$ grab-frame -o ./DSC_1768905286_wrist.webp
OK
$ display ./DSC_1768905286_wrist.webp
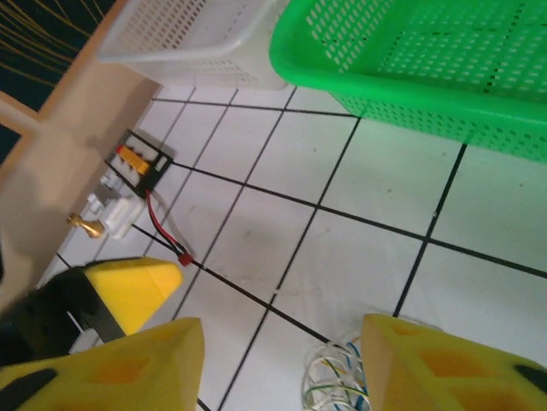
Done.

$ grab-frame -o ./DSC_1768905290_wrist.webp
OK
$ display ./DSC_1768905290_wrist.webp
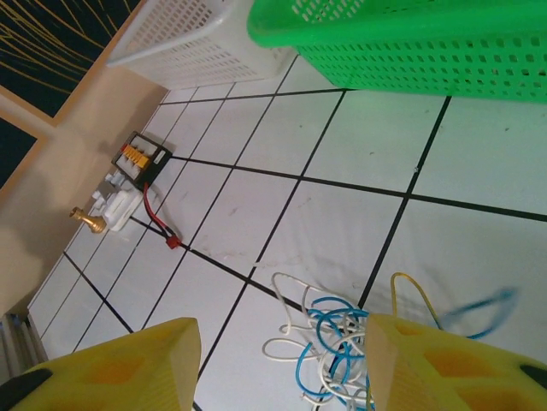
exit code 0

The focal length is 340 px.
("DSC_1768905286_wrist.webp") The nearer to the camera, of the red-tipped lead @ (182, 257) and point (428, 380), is point (428, 380).
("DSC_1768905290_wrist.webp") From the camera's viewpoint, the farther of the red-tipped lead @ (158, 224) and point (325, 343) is the red-tipped lead @ (158, 224).
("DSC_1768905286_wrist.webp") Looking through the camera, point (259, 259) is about 12.7 inches away.
